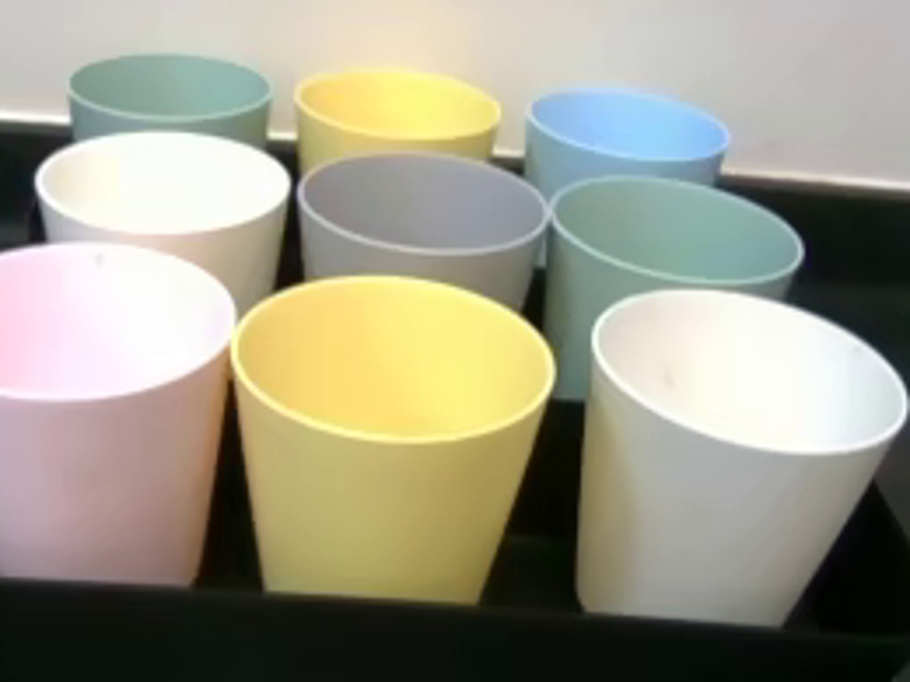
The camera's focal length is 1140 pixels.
Compared with the yellow cup @ (393, 368), is the pink cup @ (68, 334) further right or left in the photo?
left
Compared with the green cup @ (652, 232), is the pink cup @ (68, 334) further right or left in the photo?
left
Is the yellow cup @ (393, 368) slimmer than 50 mm? Answer yes or no.
No.
